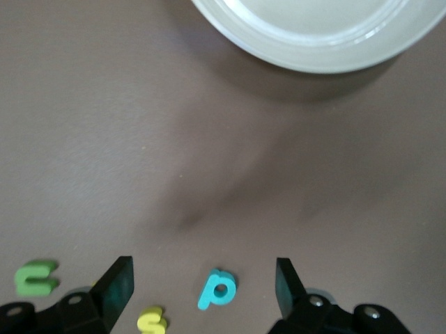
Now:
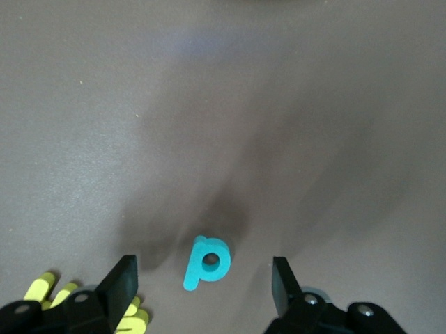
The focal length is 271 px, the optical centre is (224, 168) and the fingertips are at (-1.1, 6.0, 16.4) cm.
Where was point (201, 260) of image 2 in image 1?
[213, 288]
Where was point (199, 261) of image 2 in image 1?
[212, 288]
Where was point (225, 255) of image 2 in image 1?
[232, 286]
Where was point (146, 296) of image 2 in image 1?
[167, 308]
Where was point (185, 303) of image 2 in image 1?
[196, 318]
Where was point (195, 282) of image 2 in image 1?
[207, 304]
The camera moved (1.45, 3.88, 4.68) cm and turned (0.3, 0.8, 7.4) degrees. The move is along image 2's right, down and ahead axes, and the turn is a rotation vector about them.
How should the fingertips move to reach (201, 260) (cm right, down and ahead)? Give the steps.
In image 1: (213, 288)
Lens distortion: small
Corrected for the turn = (213, 288) rotated by (-0.3, -0.8, -7.4) degrees = (225, 290)
Disparity in y = 290 - 260 = 30 px
Pixels from centre = 290 - 168 = 122 px
Depth = (focal length * move down - pixels from centre * move ahead) / disparity = (271 * 3.88 - 122 * 4.68) / 30 = (1051.48 - 570.96) / 30 = 480.52 / 30 = 16.0 cm
Right of the camera = (x - centre x) * depth / focal length = (201 - 224) * 16.0 / 271 = -1.4 cm
Down from the camera = (y - centre y) * depth / focal length = (260 - 168) * 16.0 / 271 = 5.4 cm
Offset = (right, down, depth) - fingertips = (-1.4, 5.4, 16.0) - (-1.1, 6.0, 16.4) = (-0.3, -0.6, -0.4) cm
Between the fingers? yes
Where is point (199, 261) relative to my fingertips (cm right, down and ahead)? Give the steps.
In image 1: (212, 288)
Lens distortion: small
Corrected for the turn = (212, 288) rotated by (-0.3, -0.8, -7.4) degrees = (224, 291)
Disparity in y = 291 - 261 = 30 px
Pixels from centre = 291 - 168 = 123 px
Depth = (focal length * move down - pixels from centre * move ahead) / disparity = (271 * 3.88 - 123 * 4.68) / 30 = (1051.48 - 575.64) / 30 = 475.84 / 30 = 15.9 cm
Right of the camera = (x - centre x) * depth / focal length = (199 - 224) * 15.9 / 271 = -1.5 cm
Down from the camera = (y - centre y) * depth / focal length = (261 - 168) * 15.9 / 271 = 5.5 cm
Offset = (right, down, depth) - fingertips = (-1.5, 5.5, 15.9) - (-1.1, 6.0, 16.4) = (-0.4, -0.5, -0.5) cm
Between the fingers? yes
